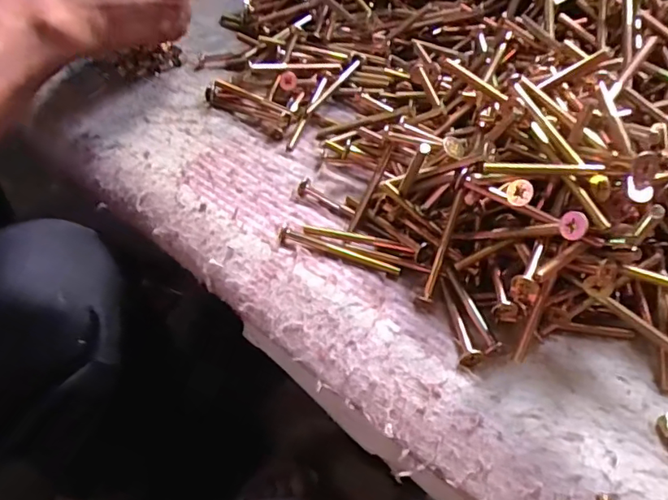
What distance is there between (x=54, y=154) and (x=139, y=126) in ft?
0.233

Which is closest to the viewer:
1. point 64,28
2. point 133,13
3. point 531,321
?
point 531,321

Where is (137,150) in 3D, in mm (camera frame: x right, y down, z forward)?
(-130, -66, 355)

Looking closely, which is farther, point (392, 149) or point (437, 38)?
point (437, 38)

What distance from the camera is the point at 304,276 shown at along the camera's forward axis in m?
0.289

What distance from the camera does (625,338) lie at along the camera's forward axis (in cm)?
26.7

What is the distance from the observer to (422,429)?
24.7 cm

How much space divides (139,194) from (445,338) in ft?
0.679

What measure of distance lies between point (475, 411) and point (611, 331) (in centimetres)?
8.3

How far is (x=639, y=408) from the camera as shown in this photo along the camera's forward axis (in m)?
0.249

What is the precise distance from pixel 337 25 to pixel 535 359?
0.283 meters

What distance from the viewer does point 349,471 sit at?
0.652 meters

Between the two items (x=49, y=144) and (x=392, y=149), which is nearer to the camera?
(x=392, y=149)

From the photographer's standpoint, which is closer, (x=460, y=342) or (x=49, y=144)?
(x=460, y=342)

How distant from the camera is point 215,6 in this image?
471 millimetres

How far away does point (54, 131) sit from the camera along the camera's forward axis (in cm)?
38.3

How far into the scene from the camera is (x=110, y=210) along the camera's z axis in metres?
0.350

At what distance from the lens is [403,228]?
0.302m

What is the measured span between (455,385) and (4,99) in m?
0.275

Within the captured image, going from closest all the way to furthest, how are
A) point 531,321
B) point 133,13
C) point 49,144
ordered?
point 531,321 → point 133,13 → point 49,144

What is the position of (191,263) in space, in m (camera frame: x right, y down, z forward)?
(-0.083, 0.008, 0.313)

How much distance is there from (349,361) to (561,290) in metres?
0.109

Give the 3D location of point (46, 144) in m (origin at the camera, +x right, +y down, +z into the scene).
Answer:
(-0.205, -0.075, 0.383)
